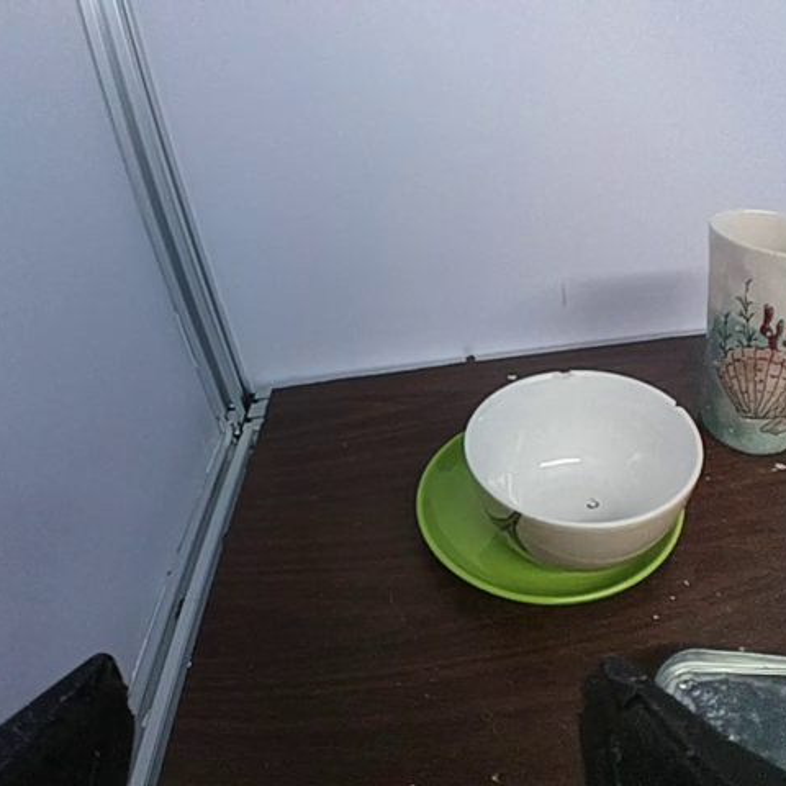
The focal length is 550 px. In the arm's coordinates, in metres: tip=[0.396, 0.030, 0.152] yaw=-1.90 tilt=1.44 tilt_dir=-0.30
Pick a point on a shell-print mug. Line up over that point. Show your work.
Shell-print mug: at (781, 274)
Where the gripper would land: below the image
Gap right in the image ≈ 0.227 m
Gap up in the image ≈ 0.178 m
Image right, in the arm's axes = (cos(yaw), sin(yaw)) = (cos(-1.90), sin(-1.90)) = (-0.323, -0.946)
Image up, in the arm's axes = (-sin(yaw), cos(yaw)) = (0.946, -0.323)
Move = gap right × image right + gap up × image up = 0.227 × (-0.323, -0.946) + 0.178 × (0.946, -0.323) = (0.095, -0.272) m
Target = tip + move = (0.396, 0.030) + (0.095, -0.272) = (0.491, -0.242) m
Distance to move = √(0.095² + (-0.272)²) = 0.288 m
Lined up before moving (within 0.02 m)? 0.288 ≥ 0.02, so no
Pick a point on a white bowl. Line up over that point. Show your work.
White bowl: at (585, 459)
Where the gripper would land: below the image
Gap right in the image ≈ 0.110 m
Gap up in the image ≈ 0.182 m
Image right, in the arm's axes = (cos(yaw), sin(yaw)) = (cos(-1.90), sin(-1.90)) = (-0.323, -0.946)
Image up, in the arm's axes = (-sin(yaw), cos(yaw)) = (0.946, -0.323)
Move = gap right × image right + gap up × image up = 0.110 × (-0.323, -0.946) + 0.182 × (0.946, -0.323) = (0.137, -0.163) m
Target = tip + move = (0.396, 0.030) + (0.137, -0.163) = (0.533, -0.133) m
Distance to move = √(0.137² + (-0.163)²) = 0.213 m
Lined up before moving (within 0.02 m)? 0.213 ≥ 0.02, so no
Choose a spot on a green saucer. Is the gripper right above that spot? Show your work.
Green saucer: at (460, 536)
Where the gripper would land: below the image
Gap right in the image ≈ 0.032 m
Gap up in the image ≈ 0.156 m
Image right, in the arm's axes = (cos(yaw), sin(yaw)) = (cos(-1.90), sin(-1.90)) = (-0.323, -0.946)
Image up, in the arm's axes = (-sin(yaw), cos(yaw)) = (0.946, -0.323)
Move = gap right × image right + gap up × image up = 0.032 × (-0.323, -0.946) + 0.156 × (0.946, -0.323) = (0.137, -0.081) m
Target = tip + move = (0.396, 0.030) + (0.137, -0.081) = (0.533, -0.051) m
Distance to move = √(0.137² + (-0.081)²) = 0.159 m
Lined up (within 0.02 m)? 0.159 ≥ 0.02, so no
